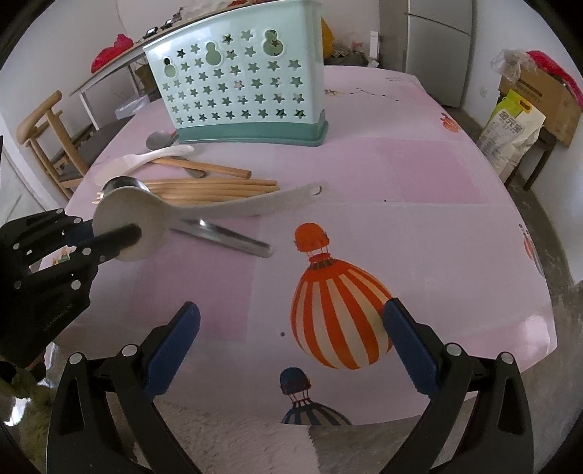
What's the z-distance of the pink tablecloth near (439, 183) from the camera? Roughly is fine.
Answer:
about 7 inches
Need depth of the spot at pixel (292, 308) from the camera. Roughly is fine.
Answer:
about 5 inches
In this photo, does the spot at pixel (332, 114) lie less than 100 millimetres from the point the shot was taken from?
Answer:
no
